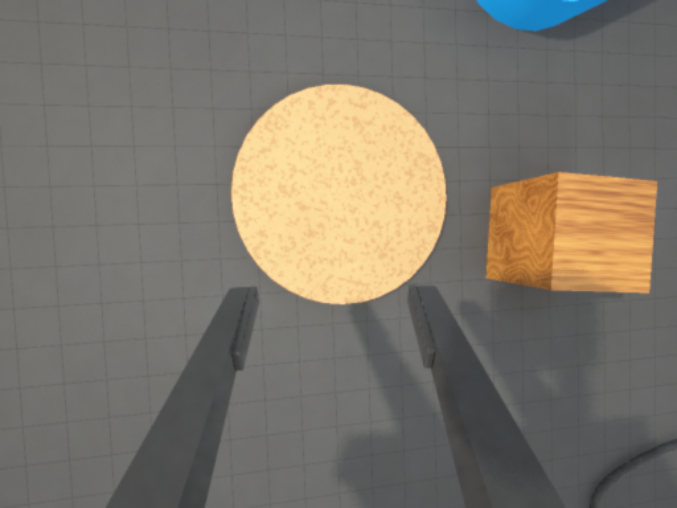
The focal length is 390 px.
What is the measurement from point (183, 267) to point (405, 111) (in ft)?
0.405

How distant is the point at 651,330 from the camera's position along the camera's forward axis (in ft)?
0.708

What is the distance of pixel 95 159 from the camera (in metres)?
0.162

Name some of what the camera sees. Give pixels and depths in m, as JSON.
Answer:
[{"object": "coaster", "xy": [339, 193], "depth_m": 0.177}, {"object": "block", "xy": [573, 233], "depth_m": 0.152}]

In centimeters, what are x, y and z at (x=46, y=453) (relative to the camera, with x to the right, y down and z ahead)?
(-12.2, 8.4, 16.3)

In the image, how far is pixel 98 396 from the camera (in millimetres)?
166

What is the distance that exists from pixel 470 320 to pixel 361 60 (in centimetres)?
13.6

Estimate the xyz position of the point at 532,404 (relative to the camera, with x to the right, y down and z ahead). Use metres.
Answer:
(0.102, 0.079, 0.204)

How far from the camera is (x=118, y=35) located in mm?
162

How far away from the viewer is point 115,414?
0.549 ft

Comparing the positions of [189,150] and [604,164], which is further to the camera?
[604,164]

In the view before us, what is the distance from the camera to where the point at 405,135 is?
0.182m

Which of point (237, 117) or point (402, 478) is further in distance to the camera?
point (402, 478)

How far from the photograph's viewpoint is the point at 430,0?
186 millimetres

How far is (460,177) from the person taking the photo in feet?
0.629

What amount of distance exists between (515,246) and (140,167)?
167 mm

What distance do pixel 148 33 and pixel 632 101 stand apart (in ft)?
0.793

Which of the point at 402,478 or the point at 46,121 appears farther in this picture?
the point at 402,478
